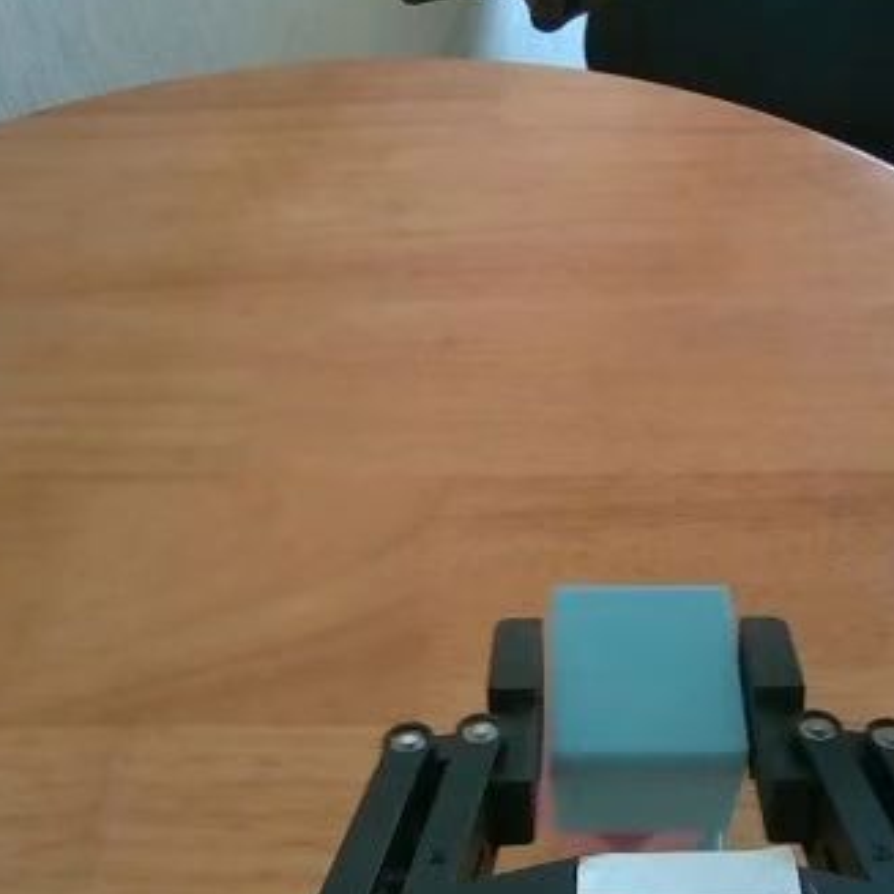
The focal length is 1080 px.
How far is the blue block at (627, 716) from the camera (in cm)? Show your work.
Real size: about 2.9 cm
Opposite edges: (545, 716), (745, 716)
Apparent size = 745 - 545 = 200 px
Depth = focal length * real size / apparent size = 1080 * 2.9 / 200 = 15.7 cm
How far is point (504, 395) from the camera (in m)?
0.33
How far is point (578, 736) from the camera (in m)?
0.16
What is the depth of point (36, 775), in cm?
25.3
